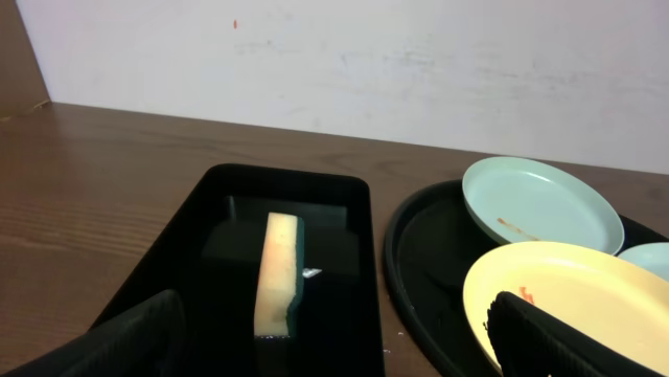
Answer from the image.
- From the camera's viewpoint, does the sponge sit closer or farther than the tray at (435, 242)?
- closer
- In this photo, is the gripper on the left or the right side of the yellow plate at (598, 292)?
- left
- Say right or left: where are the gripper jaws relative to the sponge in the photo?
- right
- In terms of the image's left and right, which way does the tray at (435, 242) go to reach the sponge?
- left
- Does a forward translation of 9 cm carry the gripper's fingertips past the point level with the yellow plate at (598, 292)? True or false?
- false
